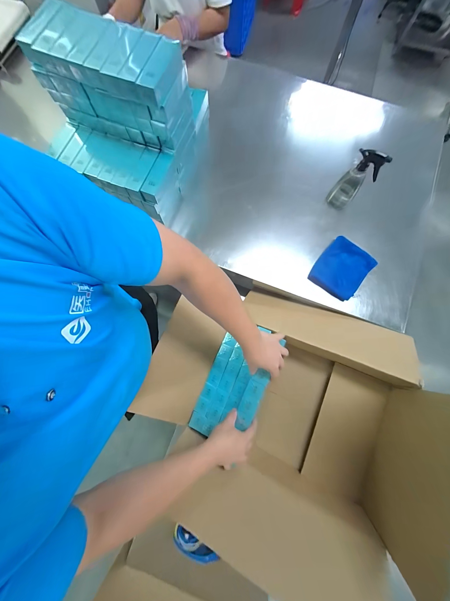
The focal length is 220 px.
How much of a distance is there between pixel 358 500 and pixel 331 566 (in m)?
0.28

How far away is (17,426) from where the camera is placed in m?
0.18

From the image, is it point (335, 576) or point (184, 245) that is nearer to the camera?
point (184, 245)

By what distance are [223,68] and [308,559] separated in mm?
1665

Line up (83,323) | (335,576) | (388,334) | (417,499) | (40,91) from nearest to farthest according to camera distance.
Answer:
(83,323), (335,576), (417,499), (388,334), (40,91)

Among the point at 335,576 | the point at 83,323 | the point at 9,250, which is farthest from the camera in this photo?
the point at 335,576

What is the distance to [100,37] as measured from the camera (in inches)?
19.01

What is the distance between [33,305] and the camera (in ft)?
0.58

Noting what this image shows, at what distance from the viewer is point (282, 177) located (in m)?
0.78

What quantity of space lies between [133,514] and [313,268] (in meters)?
0.73

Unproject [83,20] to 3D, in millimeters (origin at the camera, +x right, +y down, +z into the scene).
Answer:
(-327, -647, 502)

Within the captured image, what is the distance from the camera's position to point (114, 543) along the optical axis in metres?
0.34

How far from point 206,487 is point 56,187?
2.245ft

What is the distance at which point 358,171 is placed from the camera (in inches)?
26.01

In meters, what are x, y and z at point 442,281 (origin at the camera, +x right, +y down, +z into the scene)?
(1.595, -0.136, 1.591)

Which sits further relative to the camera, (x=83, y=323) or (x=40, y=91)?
(x=40, y=91)

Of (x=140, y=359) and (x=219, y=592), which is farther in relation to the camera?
(x=219, y=592)

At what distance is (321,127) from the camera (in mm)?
940

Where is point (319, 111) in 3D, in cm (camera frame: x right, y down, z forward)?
(40.0, -80.1, 92.1)

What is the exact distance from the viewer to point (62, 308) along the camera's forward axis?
7.87 inches

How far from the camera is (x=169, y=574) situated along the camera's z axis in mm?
804

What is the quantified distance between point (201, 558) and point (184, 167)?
121.0 cm

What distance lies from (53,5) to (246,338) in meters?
0.88
